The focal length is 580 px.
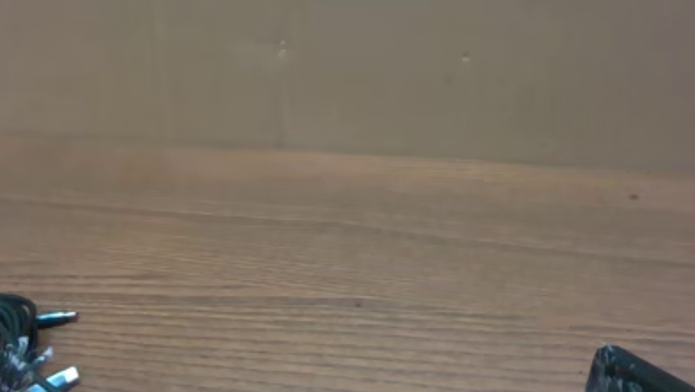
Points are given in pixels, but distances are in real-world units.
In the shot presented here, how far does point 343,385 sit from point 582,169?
37.9 cm

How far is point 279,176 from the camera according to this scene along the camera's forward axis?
590 millimetres

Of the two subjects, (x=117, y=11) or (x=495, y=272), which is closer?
(x=495, y=272)

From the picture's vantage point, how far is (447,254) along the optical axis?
1.523 ft

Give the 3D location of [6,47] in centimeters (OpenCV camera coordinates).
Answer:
(-41.0, -17.8, 65.2)

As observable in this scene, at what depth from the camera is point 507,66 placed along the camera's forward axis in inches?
22.61

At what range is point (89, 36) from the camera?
0.631 meters

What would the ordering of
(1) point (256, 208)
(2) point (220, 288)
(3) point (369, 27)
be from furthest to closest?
1. (3) point (369, 27)
2. (1) point (256, 208)
3. (2) point (220, 288)

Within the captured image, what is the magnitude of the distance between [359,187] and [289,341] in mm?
225

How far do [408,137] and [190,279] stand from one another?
29.3 cm

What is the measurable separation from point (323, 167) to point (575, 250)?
25.8cm

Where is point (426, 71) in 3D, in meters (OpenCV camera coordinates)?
(0.080, -0.127, 0.589)

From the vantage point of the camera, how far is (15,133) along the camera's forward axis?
27.49 inches

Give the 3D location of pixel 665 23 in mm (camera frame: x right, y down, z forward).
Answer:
(290, -158, 535)

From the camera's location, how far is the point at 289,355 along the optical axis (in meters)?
0.364

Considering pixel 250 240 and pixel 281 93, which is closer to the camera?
pixel 250 240

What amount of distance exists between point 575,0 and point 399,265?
304 millimetres

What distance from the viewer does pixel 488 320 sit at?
0.395m

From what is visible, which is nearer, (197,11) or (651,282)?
(651,282)

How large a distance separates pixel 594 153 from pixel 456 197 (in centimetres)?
16.4

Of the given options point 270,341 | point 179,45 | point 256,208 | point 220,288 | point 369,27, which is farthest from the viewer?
point 179,45

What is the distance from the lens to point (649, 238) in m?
0.483

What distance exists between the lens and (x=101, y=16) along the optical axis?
619 millimetres
